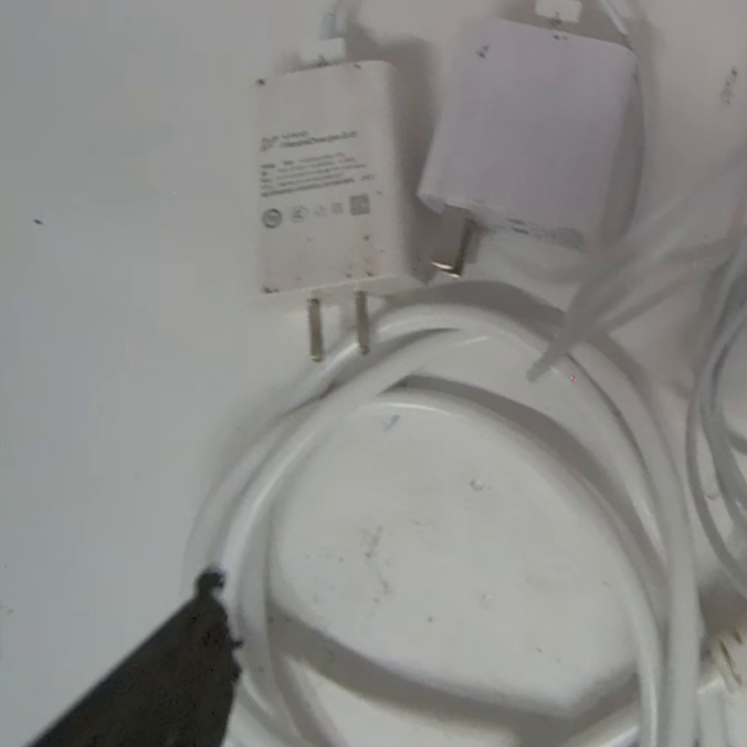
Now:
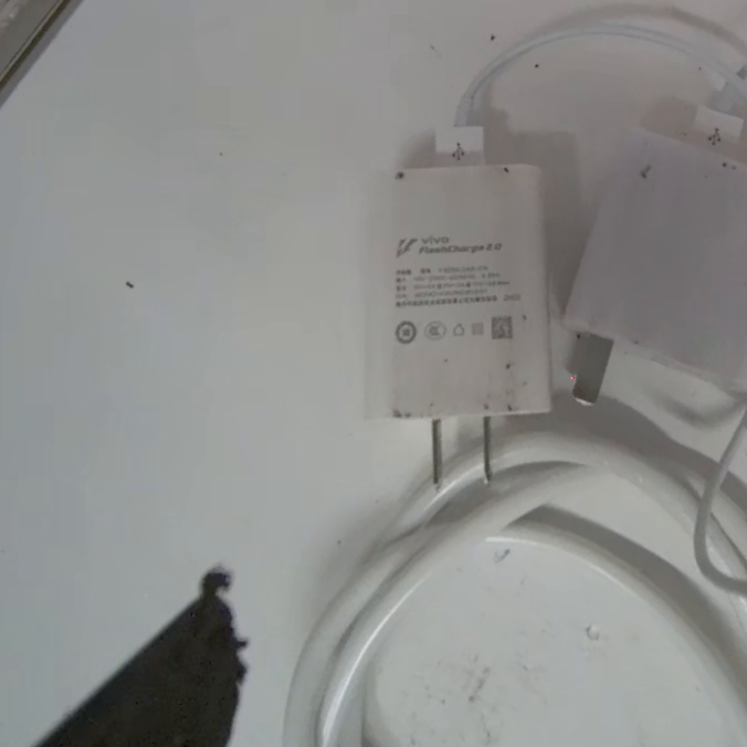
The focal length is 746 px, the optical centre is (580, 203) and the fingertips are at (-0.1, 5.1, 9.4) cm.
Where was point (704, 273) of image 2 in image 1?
[540, 134]
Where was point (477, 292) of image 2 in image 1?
[336, 176]
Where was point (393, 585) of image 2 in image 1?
[278, 451]
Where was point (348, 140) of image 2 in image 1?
[221, 67]
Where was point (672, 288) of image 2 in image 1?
[516, 154]
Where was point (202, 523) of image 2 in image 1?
[111, 423]
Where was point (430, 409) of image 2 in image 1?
[297, 283]
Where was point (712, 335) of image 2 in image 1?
[553, 192]
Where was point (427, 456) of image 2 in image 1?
[306, 336]
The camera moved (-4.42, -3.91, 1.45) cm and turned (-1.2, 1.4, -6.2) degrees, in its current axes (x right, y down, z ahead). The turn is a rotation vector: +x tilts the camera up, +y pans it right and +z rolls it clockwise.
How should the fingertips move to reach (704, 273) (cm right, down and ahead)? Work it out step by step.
In image 1: (540, 134)
Lens distortion: small
Without the rotation = (540, 134) rotated by (1.2, -1.4, 6.2) degrees = (530, 113)
Shift in x = 530 − 704 = -174 px
Pixels from centre = 530 − 580 = -50 px
Depth = (focal length × move right − pixels from centre × move ahead) ÷ shift = (746 × (-4.42) − (-50) × 1.45) ÷ (-174) = (-3297.32 − (-72.5)) ÷ (-174) = -3224.82 ÷ (-174) = 18.5 cm
Right of the camera = (x − centre x) × depth ÷ focal length = (704 − 580) × 18.5 ÷ 746 = 3.1 cm
Down from the camera = (y − centre y) × depth ÷ focal length = (273 − 203) × 18.5 ÷ 746 = 1.7 cm
Offset = (right, down, depth) − fingertips = (3.1, 1.7, 18.5) − (-0.1, 5.1, 9.4) = (3.2, -3.4, 9.1) cm
Would closing now pinch that exact spot? no
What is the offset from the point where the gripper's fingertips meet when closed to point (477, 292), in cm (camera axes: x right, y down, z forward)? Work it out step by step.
In image 1: (336, 176)
Lens distortion: small
Without the rotation = (336, 176) rotated by (1.2, -1.4, 6.2) degrees = (321, 133)
Shift in y = 133 − 292 = -159 px
Pixels from centre = 133 − 203 = -70 px
Depth = (focal length × move down − pixels from centre × move ahead) ÷ shift = (746 × (-3.91) − (-70) × 1.45) ÷ (-159) = (-2916.86 − (-101.5)) ÷ (-159) = -2815.36 ÷ (-159) = 17.7 cm
Right of the camera = (x − centre x) × depth ÷ focal length = (477 − 580) × 17.7 ÷ 746 = -2.4 cm
Down from the camera = (y − centre y) × depth ÷ focal length = (292 − 203) × 17.7 ÷ 746 = 2.1 cm
Offset = (right, down, depth) − fingertips = (-2.4, 2.1, 17.7) − (-0.1, 5.1, 9.4) = (-2.3, -3.0, 8.3) cm
Would closing now pinch that exact spot? no
